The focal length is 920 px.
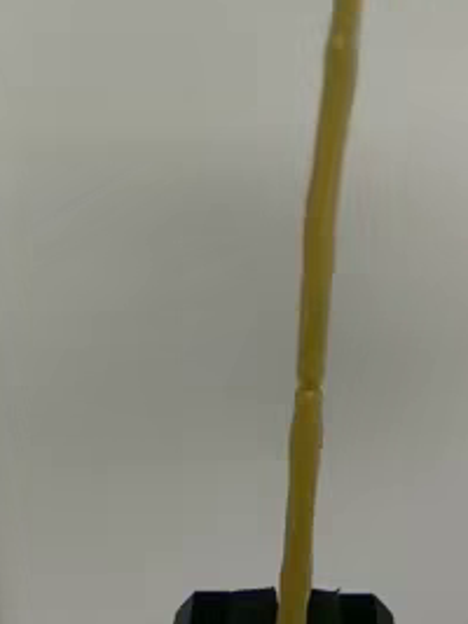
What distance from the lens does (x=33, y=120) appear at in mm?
357

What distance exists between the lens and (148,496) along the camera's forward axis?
35.2cm

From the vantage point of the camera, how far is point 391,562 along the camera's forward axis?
0.373 meters

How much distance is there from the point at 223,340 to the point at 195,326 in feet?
0.041

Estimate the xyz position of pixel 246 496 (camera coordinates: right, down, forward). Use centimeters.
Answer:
(0.5, 6.8, 36.1)

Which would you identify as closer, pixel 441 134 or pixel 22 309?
pixel 22 309

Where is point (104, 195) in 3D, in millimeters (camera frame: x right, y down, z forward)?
(-51, -47, 361)

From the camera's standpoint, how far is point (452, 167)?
0.403 m

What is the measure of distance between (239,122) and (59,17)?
0.085 metres

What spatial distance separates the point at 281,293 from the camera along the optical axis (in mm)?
375

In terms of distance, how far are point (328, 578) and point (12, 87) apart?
0.737 feet

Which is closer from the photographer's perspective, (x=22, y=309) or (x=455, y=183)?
(x=22, y=309)

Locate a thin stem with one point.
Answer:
(331, 118)

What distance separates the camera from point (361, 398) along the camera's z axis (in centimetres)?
37.8

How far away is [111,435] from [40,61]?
0.148 m

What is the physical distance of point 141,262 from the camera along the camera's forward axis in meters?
0.361

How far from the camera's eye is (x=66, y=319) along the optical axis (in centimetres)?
35.2
